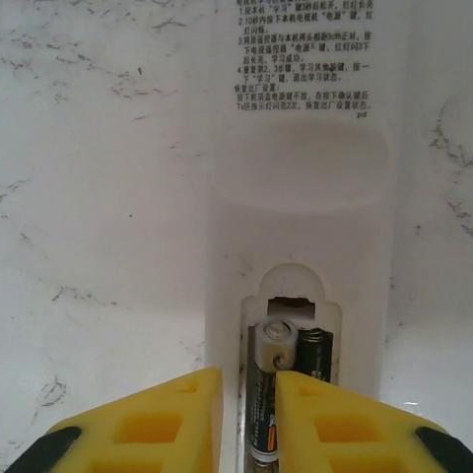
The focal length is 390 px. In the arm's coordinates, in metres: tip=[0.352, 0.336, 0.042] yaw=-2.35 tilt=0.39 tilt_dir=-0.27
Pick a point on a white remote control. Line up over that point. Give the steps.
White remote control: at (306, 197)
Where the gripper would land: (255, 375)
Gap right in the picture ≈ 0.012 m
Gap up in the picture ≈ 0.046 m
Picture right, in the arm's axes = (cos(yaw), sin(yaw)) = (cos(-2.35), sin(-2.35)) = (-0.703, -0.711)
Picture up, in the arm's axes = (-sin(yaw), cos(yaw)) = (0.711, -0.703)
Move = gap right · picture right + gap up · picture up = 0.012 · (-0.703, -0.711) + 0.046 · (0.711, -0.703) = (0.024, -0.041) m
Goal = tip + move = (0.352, 0.336) + (0.024, -0.041) = (0.376, 0.295) m
Length of the move = √(0.024² + (-0.041)²) = 0.048 m
Lined up already (within 0.02 m)? 0.048 ≥ 0.02, so no
